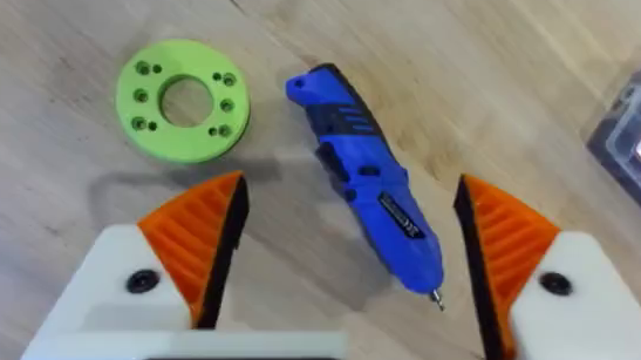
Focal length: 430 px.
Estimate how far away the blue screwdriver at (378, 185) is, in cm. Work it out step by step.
Physical size ≈ 5.3 cm
Edge pixels: (348, 204), (405, 170)
Size in pixels = sqrt((405 - 348)^2 + (204 - 170)^2) = 66 px
Distance = focal length * physical size / size in pixels = 430 * 5.3 / 66 = 34.5 cm
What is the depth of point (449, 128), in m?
0.389
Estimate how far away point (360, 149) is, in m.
0.321
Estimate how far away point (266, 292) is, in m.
0.339
